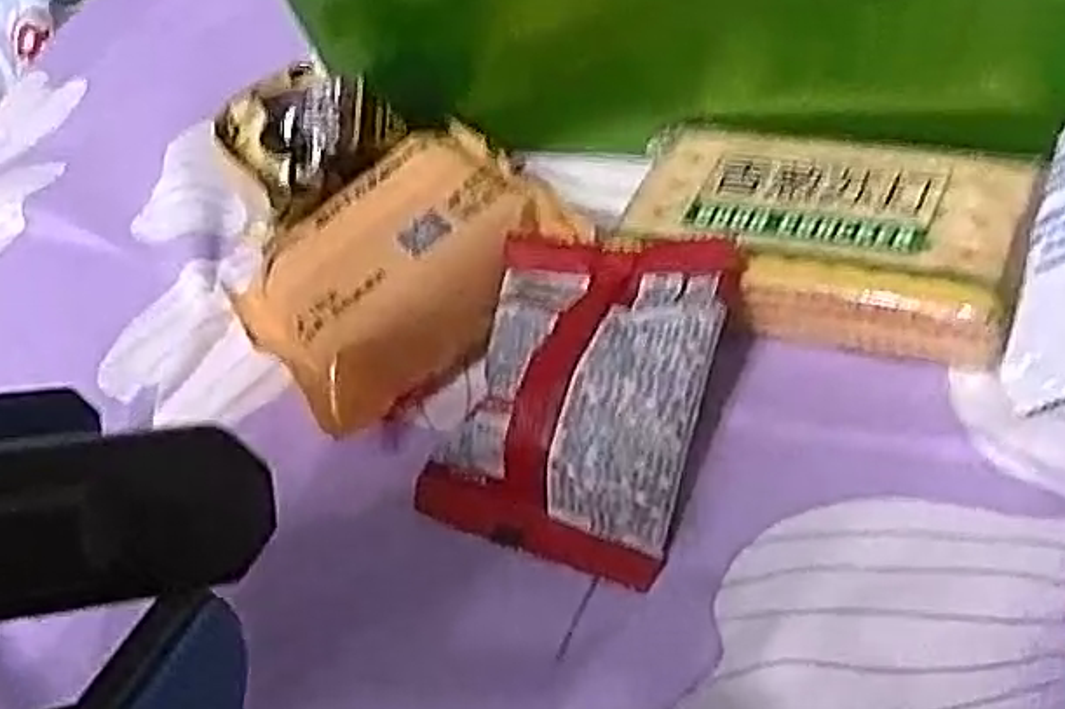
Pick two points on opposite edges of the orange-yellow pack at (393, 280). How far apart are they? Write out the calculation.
True size ≈ 8.2 cm
Endpoints: (282, 370), (527, 174)
Apparent size = sqrt((527 - 282)^2 + (370 - 174)^2) = 314 px
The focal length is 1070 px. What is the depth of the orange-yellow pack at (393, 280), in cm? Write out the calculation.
Distance from the camera = focal length * true size / apparent size = 1070 * 8.2 / 314 = 27.9 cm
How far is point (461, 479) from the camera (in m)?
0.235
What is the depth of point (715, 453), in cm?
23.1
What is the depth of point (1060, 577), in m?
0.187
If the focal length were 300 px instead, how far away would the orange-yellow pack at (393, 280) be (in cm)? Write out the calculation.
Distance from the camera = focal length * true size / apparent size = 300 * 8.2 / 314 = 7.8 cm
